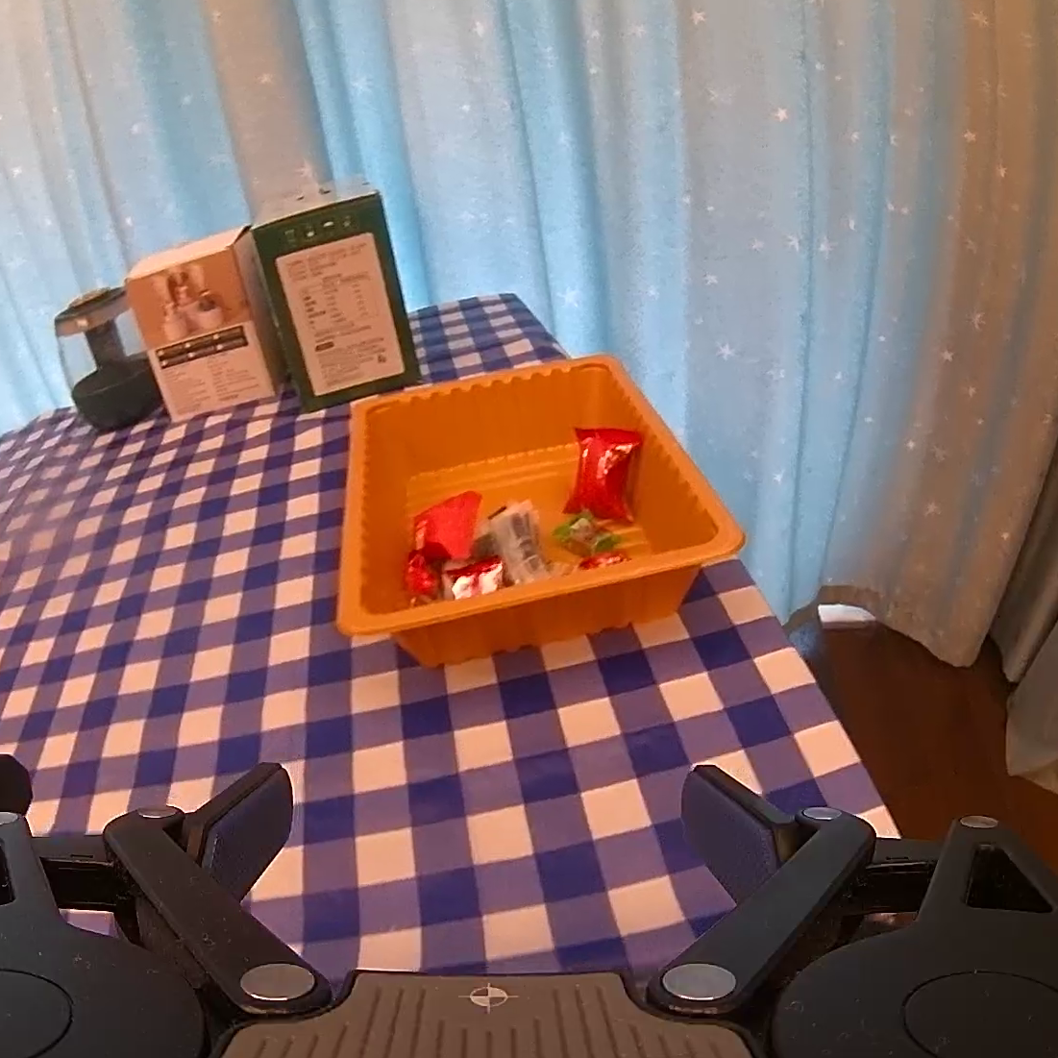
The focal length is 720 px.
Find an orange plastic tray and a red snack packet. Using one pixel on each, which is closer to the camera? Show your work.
Orange plastic tray: at (497, 433), depth ≈ 56.2 cm
Red snack packet: at (609, 451), depth ≈ 46.7 cm
Comparison: 46.7 < 56.2
Answer: red snack packet
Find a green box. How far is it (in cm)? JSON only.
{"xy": [321, 273], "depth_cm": 61.1}
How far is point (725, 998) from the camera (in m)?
0.054
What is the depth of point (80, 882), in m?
0.078
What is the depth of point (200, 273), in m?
0.657
